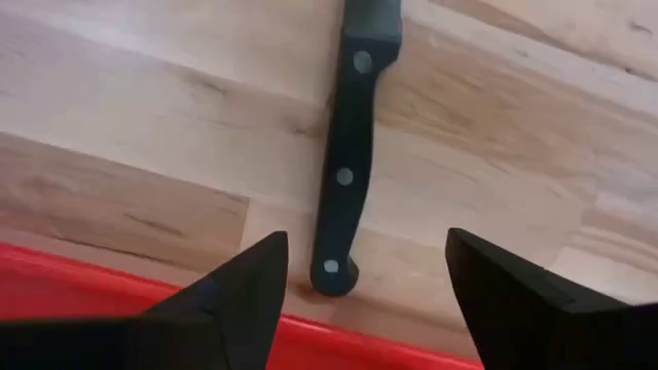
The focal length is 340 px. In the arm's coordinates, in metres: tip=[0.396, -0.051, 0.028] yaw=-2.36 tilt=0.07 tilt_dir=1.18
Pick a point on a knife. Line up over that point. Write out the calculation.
Knife: pixel (350, 163)
Where the gripper would land: (366, 213)
Gap right in the picture ≈ -0.006 m
Gap up in the picture ≈ 0.020 m
Picture right, in the arm's axes = (cos(yaw), sin(yaw)) = (cos(-2.36), sin(-2.36)) = (-0.710, -0.704)
Picture up, in the arm's axes = (-sin(yaw), cos(yaw)) = (0.704, -0.710)
Move = gap right * picture right + gap up * picture up = -0.006 * (-0.710, -0.704) + 0.020 * (0.704, -0.710) = (0.018, -0.010) m
Target = tip + move = (0.396, -0.051) + (0.018, -0.010) = (0.414, -0.061) m
Length of the move = sqrt(0.018^2 + (-0.010)^2) = 0.021 m
Lined up already (within 0.02 m)? 0.021 >= 0.02, so no
